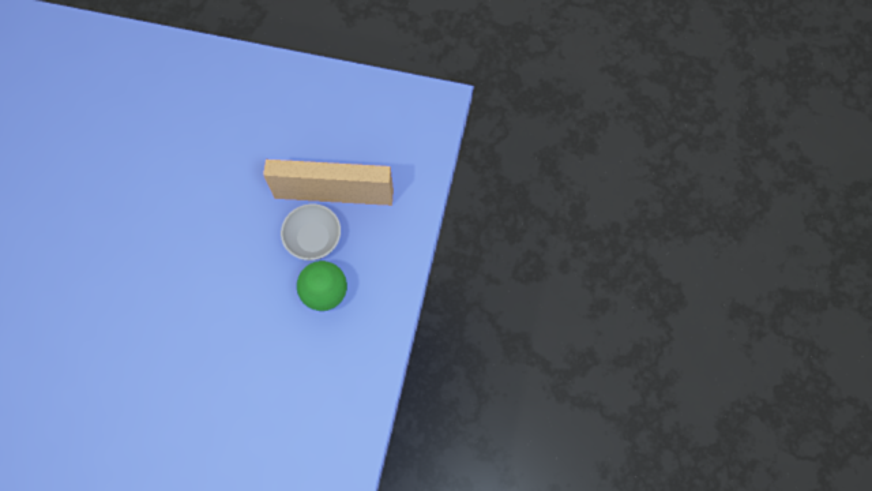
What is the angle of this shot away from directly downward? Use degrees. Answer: about 20°
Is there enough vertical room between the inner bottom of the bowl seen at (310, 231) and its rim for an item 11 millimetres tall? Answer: yes
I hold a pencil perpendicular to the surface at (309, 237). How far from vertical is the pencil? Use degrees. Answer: about 0°
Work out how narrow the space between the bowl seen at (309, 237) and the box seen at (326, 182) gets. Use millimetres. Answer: about 15 millimetres
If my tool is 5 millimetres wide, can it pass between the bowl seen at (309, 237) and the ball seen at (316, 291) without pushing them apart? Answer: yes
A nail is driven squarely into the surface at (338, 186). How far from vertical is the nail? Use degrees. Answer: about 89°
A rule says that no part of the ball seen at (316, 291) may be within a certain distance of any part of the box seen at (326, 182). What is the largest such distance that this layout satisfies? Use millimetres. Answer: about 99 millimetres
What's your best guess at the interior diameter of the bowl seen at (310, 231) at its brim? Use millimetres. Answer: about 76 millimetres
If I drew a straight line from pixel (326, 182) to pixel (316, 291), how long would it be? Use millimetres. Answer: about 149 millimetres
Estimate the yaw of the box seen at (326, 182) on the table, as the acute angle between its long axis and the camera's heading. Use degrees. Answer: about 85°
